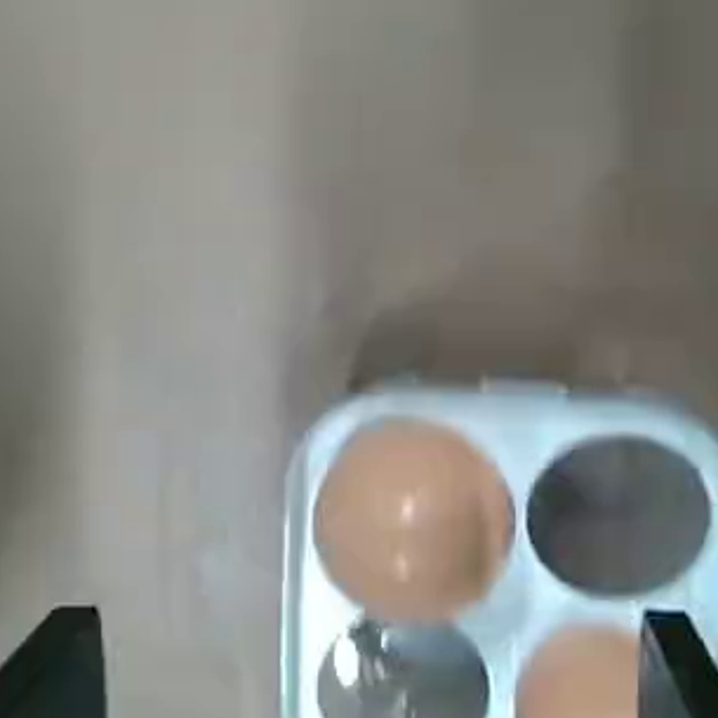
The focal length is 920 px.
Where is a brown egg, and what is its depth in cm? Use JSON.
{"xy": [413, 507], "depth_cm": 18.9}
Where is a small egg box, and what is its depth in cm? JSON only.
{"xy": [639, 516], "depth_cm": 21.7}
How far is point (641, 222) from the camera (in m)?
0.222
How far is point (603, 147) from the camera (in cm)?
22.0
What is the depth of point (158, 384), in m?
0.239
